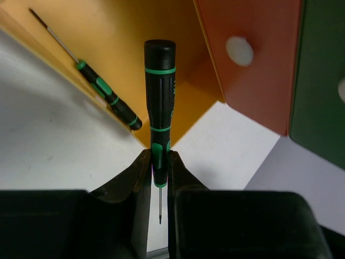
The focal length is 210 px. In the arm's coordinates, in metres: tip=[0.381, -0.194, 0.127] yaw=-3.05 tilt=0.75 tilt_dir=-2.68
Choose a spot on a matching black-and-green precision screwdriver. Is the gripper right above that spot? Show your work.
Matching black-and-green precision screwdriver: at (108, 96)
Spot straight below the gripper: (93, 99)
Gap right in the picture: about 0.010 m
Gap up in the picture: about 0.006 m
Picture right, in the arm's axes = (cos(yaw), sin(yaw)) = (cos(-3.05), sin(-3.05)) = (-0.996, -0.091)
Picture up, in the arm's axes = (-sin(yaw), cos(yaw)) = (0.091, -0.996)
Move = gap right * picture right + gap up * picture up = 0.010 * (-0.996, -0.091) + 0.006 * (0.091, -0.996) = (-0.009, -0.007) m
New position = tip + move = (0.381, -0.194) + (-0.009, -0.007) = (0.372, -0.201) m
Distance to move = sqrt((-0.009)^2 + (-0.007)^2) = 0.011 m
Lined up (within 0.02 m)? 0.011 < 0.02, so yes
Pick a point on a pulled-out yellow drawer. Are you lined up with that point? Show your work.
Pulled-out yellow drawer: at (124, 32)
Spot straight below the gripper: (93, 99)
Gap right in the picture: about 0.043 m
Gap up in the picture: about 0.059 m
Picture right, in the arm's axes = (cos(yaw), sin(yaw)) = (cos(-3.05), sin(-3.05)) = (-0.996, -0.091)
Picture up, in the arm's axes = (-sin(yaw), cos(yaw)) = (0.091, -0.996)
Move = gap right * picture right + gap up * picture up = 0.043 * (-0.996, -0.091) + 0.059 * (0.091, -0.996) = (-0.037, -0.063) m
New position = tip + move = (0.381, -0.194) + (-0.037, -0.063) = (0.344, -0.257) m
Distance to move = sqrt((-0.037)^2 + (-0.063)^2) = 0.073 m
Lined up (within 0.02 m)? 0.073 >= 0.02, so no
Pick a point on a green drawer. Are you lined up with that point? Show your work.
Green drawer: at (318, 75)
Spot straight below the gripper: (93, 99)
Gap right in the picture: about 0.068 m
Gap up in the picture: about 0.057 m
Picture right, in the arm's axes = (cos(yaw), sin(yaw)) = (cos(-3.05), sin(-3.05)) = (-0.996, -0.091)
Picture up, in the arm's axes = (-sin(yaw), cos(yaw)) = (0.091, -0.996)
Move = gap right * picture right + gap up * picture up = 0.068 * (-0.996, -0.091) + 0.057 * (0.091, -0.996) = (-0.063, -0.063) m
New position = tip + move = (0.381, -0.194) + (-0.063, -0.063) = (0.318, -0.257) m
Distance to move = sqrt((-0.063)^2 + (-0.063)^2) = 0.089 m
Lined up (within 0.02 m)? 0.089 >= 0.02, so no
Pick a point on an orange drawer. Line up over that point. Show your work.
Orange drawer: at (258, 86)
Spot straight below the gripper: (93, 99)
Gap right in the picture: about 0.086 m
Gap up in the picture: about 0.032 m
Picture right, in the arm's axes = (cos(yaw), sin(yaw)) = (cos(-3.05), sin(-3.05)) = (-0.996, -0.091)
Picture up, in the arm's axes = (-sin(yaw), cos(yaw)) = (0.091, -0.996)
Move = gap right * picture right + gap up * picture up = 0.086 * (-0.996, -0.091) + 0.032 * (0.091, -0.996) = (-0.083, -0.040) m
New position = tip + move = (0.381, -0.194) + (-0.083, -0.040) = (0.298, -0.234) m
Distance to move = sqrt((-0.083)^2 + (-0.040)^2) = 0.092 m
Lined up already (within 0.02 m)? 0.092 >= 0.02, so no
